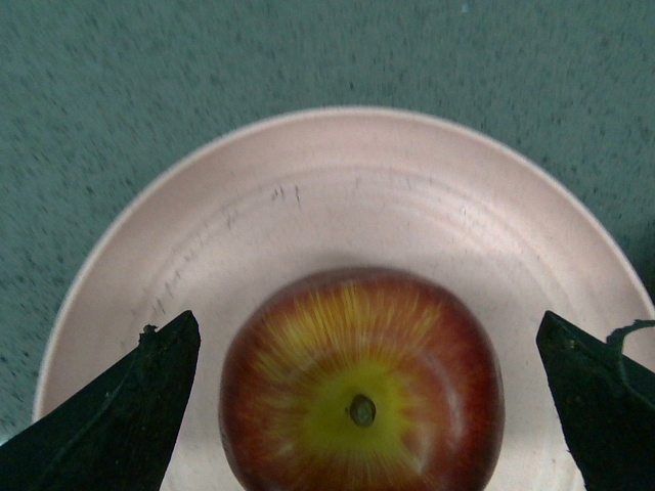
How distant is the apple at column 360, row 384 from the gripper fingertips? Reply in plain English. The separation between the fingertips and the apple at column 360, row 384 measures 1.5 cm.
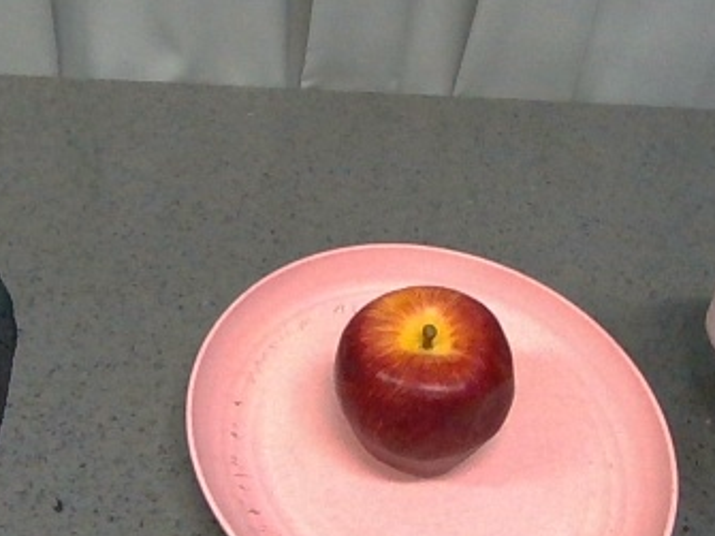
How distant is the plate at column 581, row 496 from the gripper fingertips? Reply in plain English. The separation between the fingertips and the plate at column 581, row 496 measures 34.4 cm.
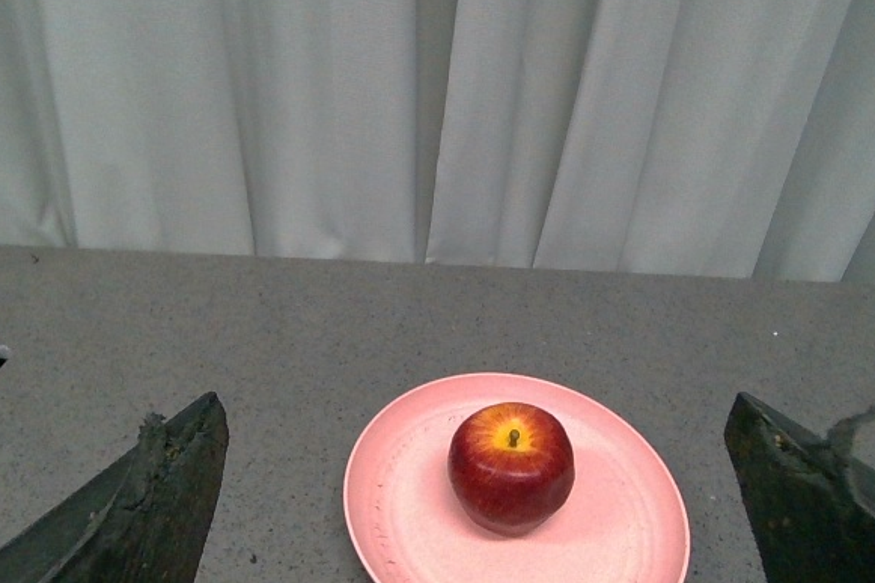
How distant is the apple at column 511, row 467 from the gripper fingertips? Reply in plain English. The separation between the fingertips and the apple at column 511, row 467 measures 27.5 cm.
